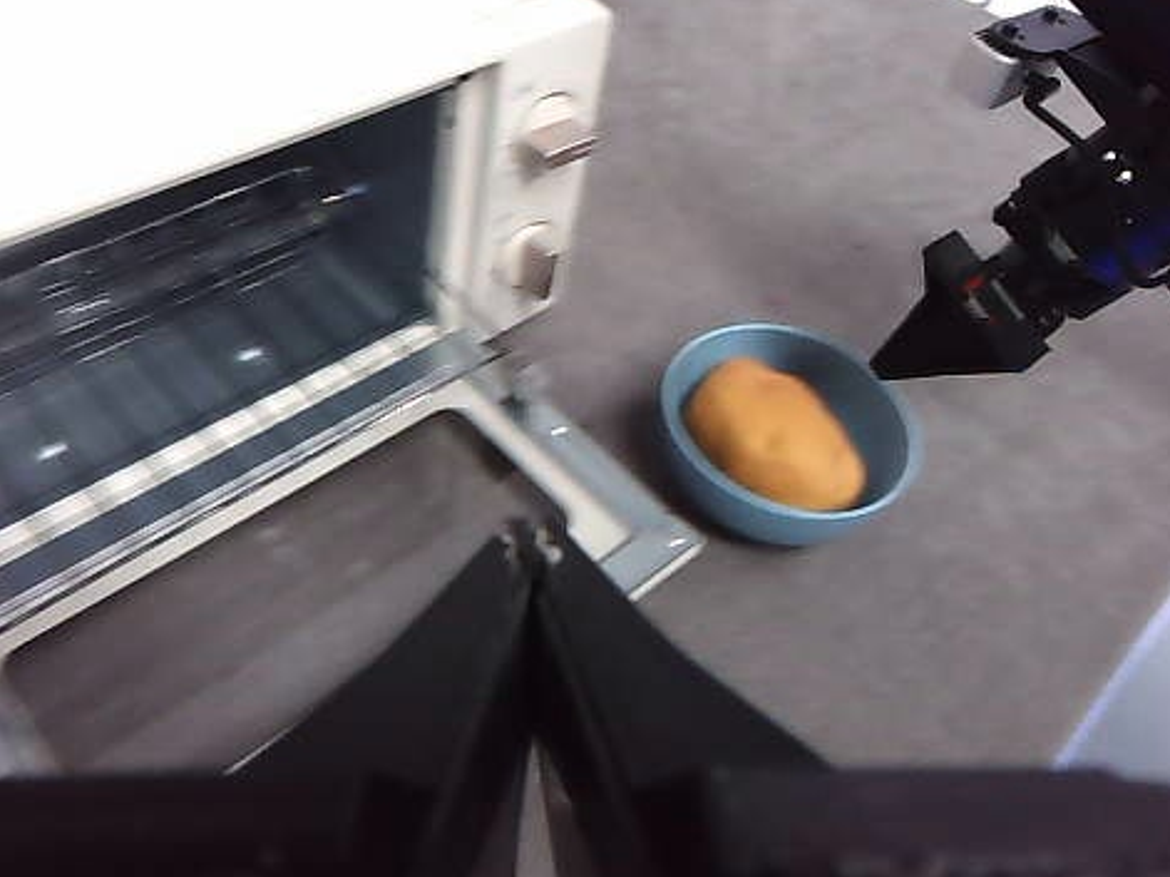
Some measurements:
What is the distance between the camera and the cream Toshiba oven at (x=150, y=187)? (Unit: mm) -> Somewhere near 374mm.
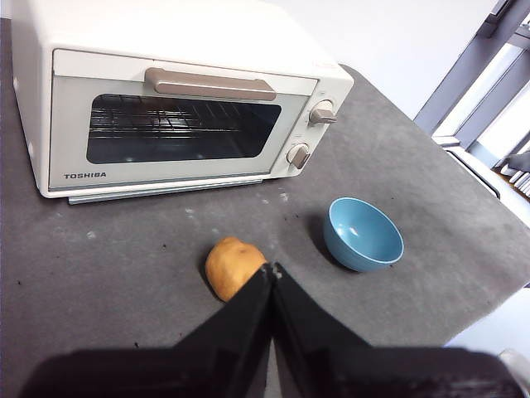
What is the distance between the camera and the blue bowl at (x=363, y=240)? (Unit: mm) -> Somewhere near 579mm.
